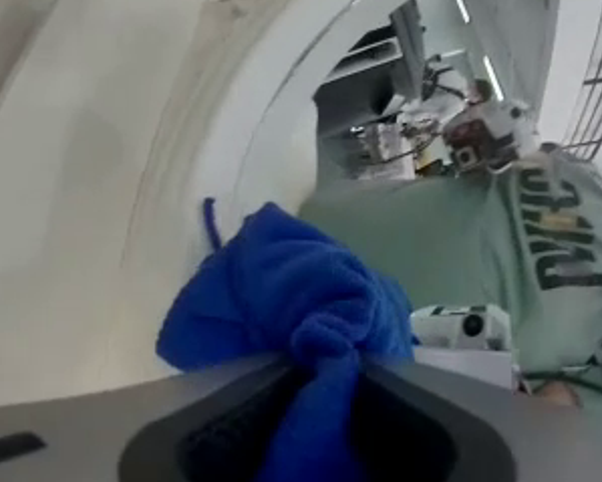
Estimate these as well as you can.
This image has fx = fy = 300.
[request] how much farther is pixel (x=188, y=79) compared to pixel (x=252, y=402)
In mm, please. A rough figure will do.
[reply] 162 mm
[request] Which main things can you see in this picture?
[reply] cloth, gripper jaws, curved white surface, shirt with lettering, white device with a round dark lens
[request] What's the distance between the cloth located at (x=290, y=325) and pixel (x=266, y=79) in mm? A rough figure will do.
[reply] 164 mm
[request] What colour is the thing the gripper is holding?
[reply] blue
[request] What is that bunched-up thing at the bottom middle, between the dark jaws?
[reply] a cloth
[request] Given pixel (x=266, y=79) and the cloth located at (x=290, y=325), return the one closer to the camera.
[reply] The cloth located at (x=290, y=325)
